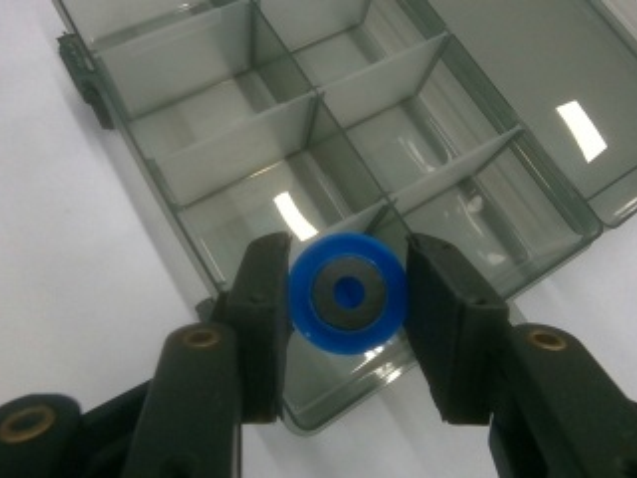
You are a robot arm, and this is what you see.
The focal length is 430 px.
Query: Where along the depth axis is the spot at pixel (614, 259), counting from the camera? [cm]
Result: approximately 20.2 centimetres
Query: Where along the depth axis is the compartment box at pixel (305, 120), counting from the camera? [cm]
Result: approximately 16.8 centimetres
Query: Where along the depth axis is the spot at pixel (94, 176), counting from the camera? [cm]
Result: approximately 17.9 centimetres
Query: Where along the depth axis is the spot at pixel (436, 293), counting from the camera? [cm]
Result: approximately 7.7 centimetres
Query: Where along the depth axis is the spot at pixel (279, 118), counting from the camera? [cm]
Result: approximately 15.7 centimetres
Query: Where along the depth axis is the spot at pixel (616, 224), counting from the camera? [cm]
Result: approximately 19.6 centimetres
